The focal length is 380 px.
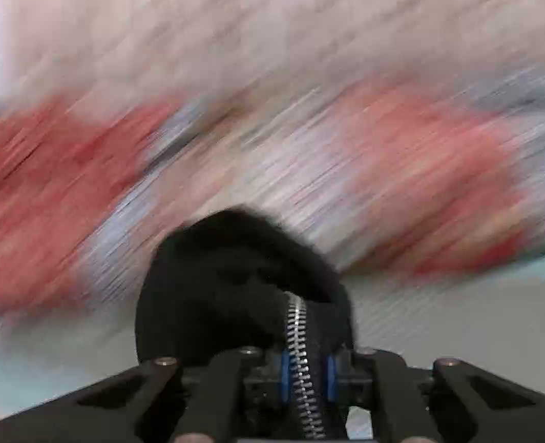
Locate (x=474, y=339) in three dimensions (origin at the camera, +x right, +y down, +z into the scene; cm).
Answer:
(22.7, 13.2, 37.1)

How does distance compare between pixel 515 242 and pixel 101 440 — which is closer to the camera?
pixel 101 440

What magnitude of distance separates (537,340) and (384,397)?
1.273ft

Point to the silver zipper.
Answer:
(302, 356)

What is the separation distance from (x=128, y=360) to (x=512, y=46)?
1.144 metres

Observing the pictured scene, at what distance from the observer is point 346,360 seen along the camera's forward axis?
0.098 meters

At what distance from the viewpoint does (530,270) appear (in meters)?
0.419

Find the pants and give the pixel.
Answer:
(232, 283)

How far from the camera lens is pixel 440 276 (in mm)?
436

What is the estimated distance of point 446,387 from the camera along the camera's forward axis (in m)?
0.072

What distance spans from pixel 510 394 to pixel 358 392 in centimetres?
3.9

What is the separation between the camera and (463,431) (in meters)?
0.059

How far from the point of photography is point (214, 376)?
83 mm

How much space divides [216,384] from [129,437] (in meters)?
0.026

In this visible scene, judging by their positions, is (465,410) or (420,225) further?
(420,225)

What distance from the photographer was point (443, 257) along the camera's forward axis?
429 millimetres

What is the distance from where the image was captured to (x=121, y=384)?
0.077 metres

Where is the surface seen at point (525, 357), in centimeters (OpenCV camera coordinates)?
(26.6, 14.3, 31.8)
